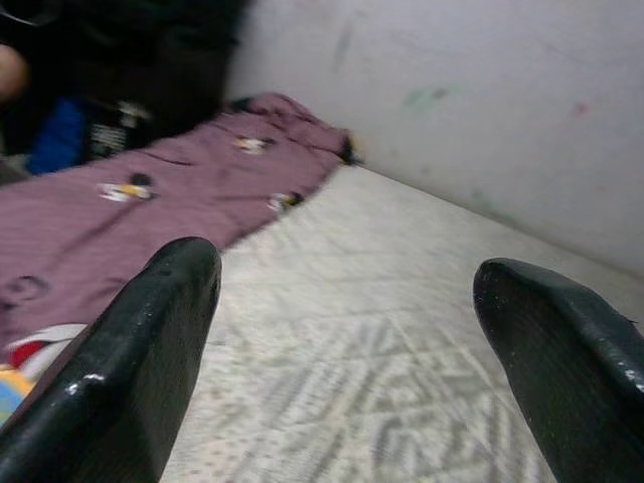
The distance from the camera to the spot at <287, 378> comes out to 0.56 meters.
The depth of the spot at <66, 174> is 0.84 meters.
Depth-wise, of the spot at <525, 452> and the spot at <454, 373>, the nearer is the spot at <525, 452>.
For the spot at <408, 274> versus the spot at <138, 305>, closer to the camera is the spot at <138, 305>.
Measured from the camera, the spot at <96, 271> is 0.60 meters away.
